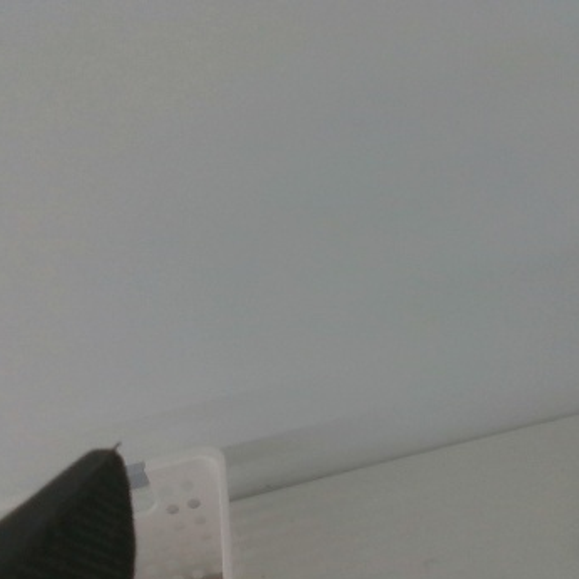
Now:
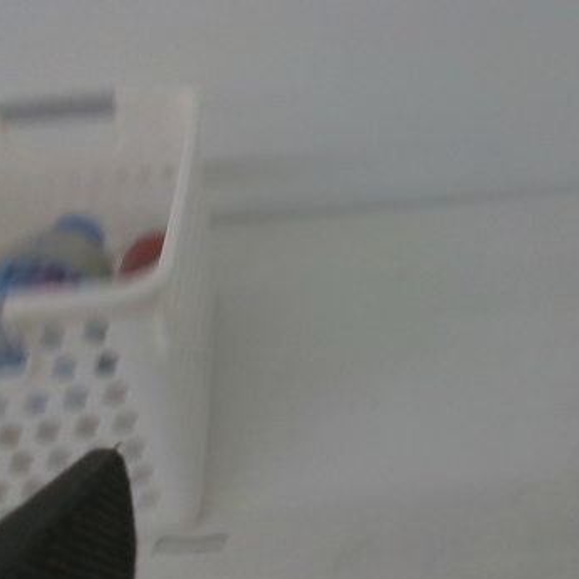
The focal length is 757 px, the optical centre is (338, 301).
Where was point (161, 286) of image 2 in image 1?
out of view
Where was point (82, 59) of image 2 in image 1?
[105, 390]
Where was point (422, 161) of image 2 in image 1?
[430, 407]
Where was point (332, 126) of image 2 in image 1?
[342, 396]
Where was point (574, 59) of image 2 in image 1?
[560, 306]
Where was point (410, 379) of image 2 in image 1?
out of view
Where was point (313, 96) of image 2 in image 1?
[322, 377]
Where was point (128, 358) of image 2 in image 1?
out of view
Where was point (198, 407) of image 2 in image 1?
out of view
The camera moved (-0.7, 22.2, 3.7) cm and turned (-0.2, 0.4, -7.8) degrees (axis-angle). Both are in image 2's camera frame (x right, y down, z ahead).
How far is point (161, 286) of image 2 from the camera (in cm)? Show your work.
In image 1: out of view, so can't triangulate
Depth by eye ≈ 28.4 cm
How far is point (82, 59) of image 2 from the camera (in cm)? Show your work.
In image 1: (105, 390)
Lens distortion: small
With the camera's turn undone = (105, 390) rotated by (0.2, -0.4, 7.8) degrees = (90, 355)
Disparity in y = 355 - 59 = 296 px
Pixels from centre = 355 - 301 = 54 px
Depth = (focal length × move down - pixels from centre × move ahead) / disparity = (757 × 22.2 - 54 × 3.7) / 296 = (16805.4 - 199.8) / 296 = 16605.6 / 296 = 56.1 cm
